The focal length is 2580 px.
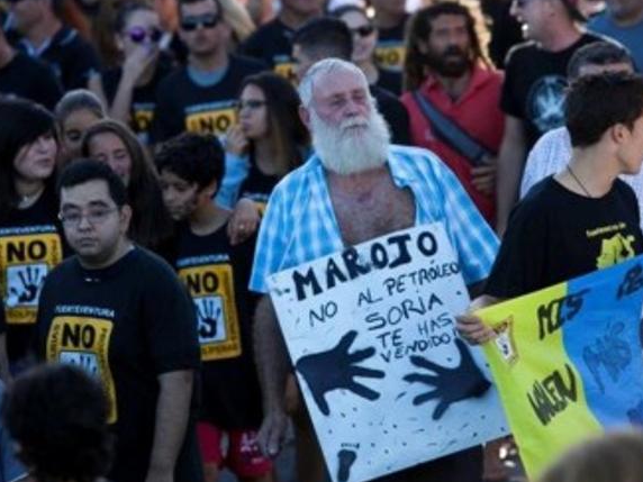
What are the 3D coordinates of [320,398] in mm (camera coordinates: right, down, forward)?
(-2, 512, 8407)

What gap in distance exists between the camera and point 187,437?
27.7ft

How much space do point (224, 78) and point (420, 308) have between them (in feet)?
15.5

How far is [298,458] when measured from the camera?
1053 centimetres

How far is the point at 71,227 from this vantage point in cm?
829

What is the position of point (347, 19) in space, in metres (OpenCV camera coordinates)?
(0.14, -1.16, 13.50)

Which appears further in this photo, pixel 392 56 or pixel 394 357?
pixel 392 56

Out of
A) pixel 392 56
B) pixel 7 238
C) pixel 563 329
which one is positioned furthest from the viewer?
pixel 392 56

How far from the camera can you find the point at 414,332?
8401mm

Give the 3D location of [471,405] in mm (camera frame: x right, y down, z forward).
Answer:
(488, 534, 8410)

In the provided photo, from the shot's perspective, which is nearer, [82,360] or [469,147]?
[82,360]

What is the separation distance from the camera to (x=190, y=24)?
1316cm

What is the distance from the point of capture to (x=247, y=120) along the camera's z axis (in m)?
10.6

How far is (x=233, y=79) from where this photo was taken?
42.5 ft

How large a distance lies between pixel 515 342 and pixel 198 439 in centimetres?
154

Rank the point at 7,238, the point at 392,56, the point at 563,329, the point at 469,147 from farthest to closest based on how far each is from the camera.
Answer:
the point at 392,56 → the point at 469,147 → the point at 7,238 → the point at 563,329

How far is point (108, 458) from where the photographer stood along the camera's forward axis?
6.31m

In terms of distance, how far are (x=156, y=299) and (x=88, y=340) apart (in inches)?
10.9

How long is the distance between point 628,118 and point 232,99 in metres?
5.09

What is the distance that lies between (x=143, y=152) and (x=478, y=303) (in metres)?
2.28

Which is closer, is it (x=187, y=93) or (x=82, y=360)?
(x=82, y=360)

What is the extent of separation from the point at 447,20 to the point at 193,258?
2.78 m

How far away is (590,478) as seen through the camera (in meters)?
4.22
